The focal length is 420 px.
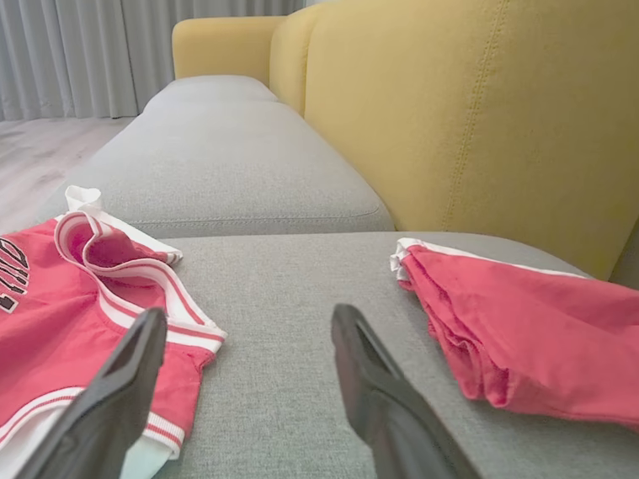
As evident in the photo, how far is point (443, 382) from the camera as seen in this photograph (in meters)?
0.249

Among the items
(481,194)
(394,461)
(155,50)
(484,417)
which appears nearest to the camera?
(394,461)

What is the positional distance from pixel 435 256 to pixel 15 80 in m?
3.836

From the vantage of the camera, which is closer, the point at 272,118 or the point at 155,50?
the point at 272,118

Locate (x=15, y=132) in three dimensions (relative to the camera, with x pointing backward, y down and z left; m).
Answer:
(-2.675, -0.775, 2.125)

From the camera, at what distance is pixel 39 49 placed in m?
2.953

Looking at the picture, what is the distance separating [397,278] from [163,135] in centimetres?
75.1

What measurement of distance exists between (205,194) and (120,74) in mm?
3140

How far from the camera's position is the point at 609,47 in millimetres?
530

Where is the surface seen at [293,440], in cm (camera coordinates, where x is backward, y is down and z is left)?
(-19.6, 9.9, 1.2)

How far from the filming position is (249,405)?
211 mm

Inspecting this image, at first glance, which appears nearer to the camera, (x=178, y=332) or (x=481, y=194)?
(x=178, y=332)

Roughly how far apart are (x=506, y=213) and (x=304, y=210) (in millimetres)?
264

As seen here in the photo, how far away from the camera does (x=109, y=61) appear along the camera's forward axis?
310.7 cm

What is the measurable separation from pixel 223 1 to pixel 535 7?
319.5 cm

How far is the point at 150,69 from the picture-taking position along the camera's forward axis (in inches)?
126.39

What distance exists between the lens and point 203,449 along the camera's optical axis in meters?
0.183

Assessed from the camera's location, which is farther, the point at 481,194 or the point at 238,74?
the point at 238,74

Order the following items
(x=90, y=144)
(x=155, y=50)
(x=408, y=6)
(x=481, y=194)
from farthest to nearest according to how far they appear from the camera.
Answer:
(x=155, y=50)
(x=90, y=144)
(x=408, y=6)
(x=481, y=194)

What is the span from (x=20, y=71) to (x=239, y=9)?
1.747 meters

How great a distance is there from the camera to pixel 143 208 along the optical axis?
580 millimetres

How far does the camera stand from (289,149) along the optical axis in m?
0.825

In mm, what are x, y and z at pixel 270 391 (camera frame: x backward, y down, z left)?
(-222, 85, 26)
